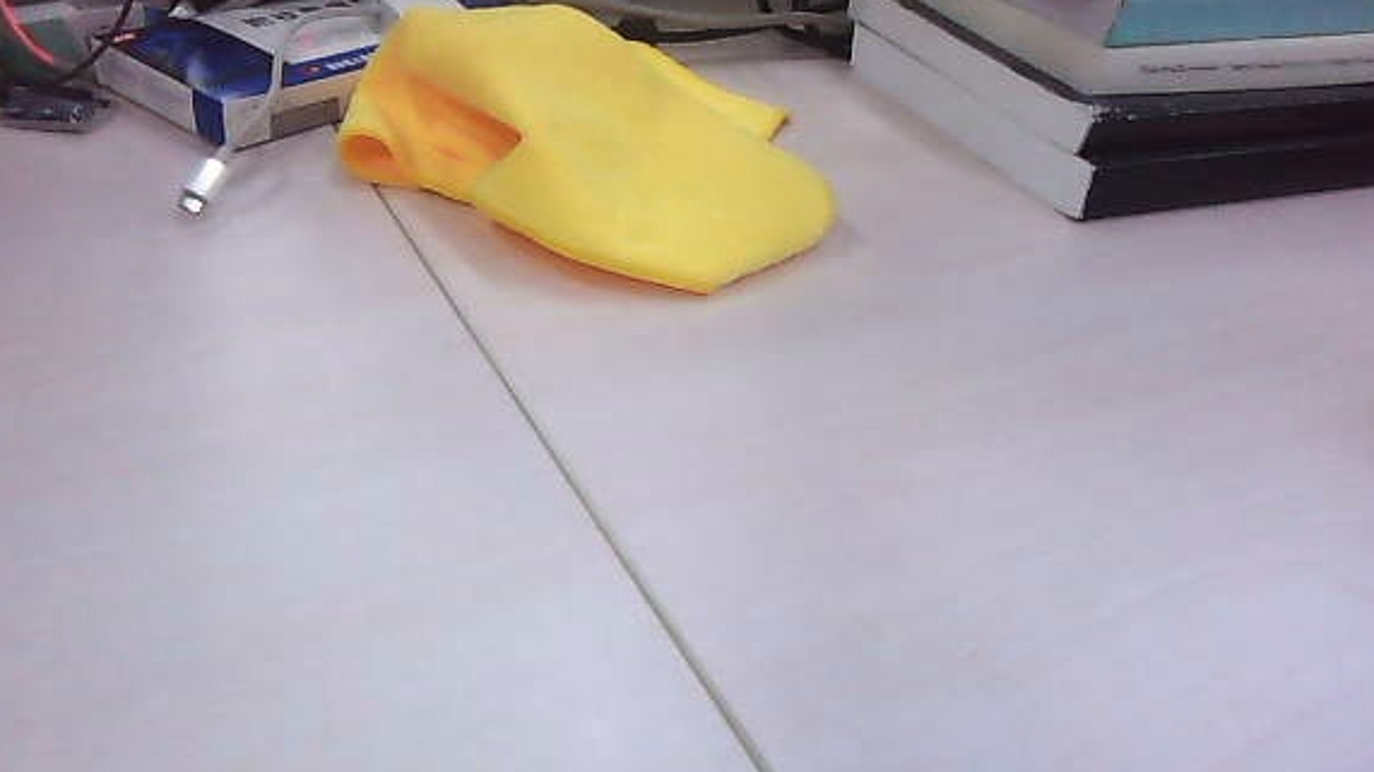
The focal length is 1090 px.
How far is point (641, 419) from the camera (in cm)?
37.5
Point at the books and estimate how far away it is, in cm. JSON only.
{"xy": [1139, 58], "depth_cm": 54.8}
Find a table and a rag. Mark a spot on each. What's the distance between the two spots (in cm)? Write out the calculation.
Table: at (1019, 578), depth ≈ 33.6 cm
Rag: at (593, 145), depth ≈ 44.5 cm
Difference across the image ≈ 21.8 cm
Depth difference = 44.5 − 33.6 = 10.9 cm
Straight-line distance = √(difference across the image² + depth difference²) = √(21.8² + 10.9²) = 24.4 cm
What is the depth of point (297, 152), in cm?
49.5
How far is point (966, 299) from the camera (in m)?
0.471
